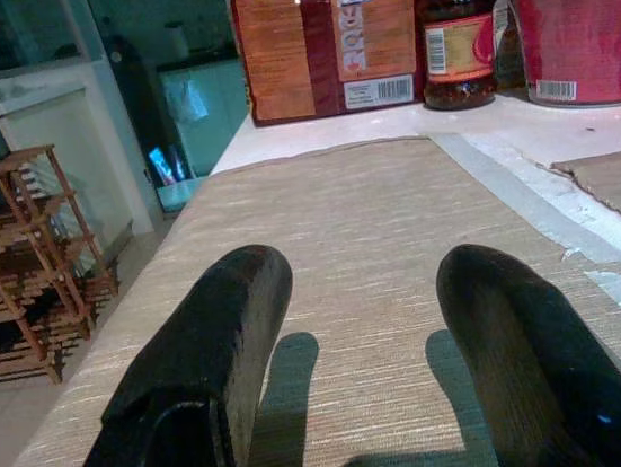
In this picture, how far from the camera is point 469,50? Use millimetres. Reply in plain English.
Point 469,50 has a depth from the camera of 358mm.
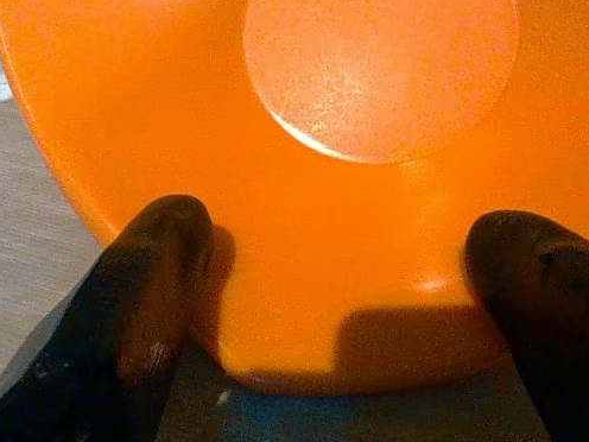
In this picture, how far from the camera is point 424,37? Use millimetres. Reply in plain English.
Point 424,37 has a depth from the camera of 138mm.
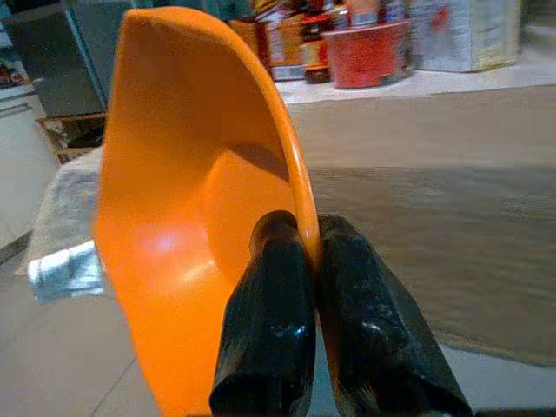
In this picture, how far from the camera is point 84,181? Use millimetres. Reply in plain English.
Point 84,181 has a depth from the camera of 388mm.
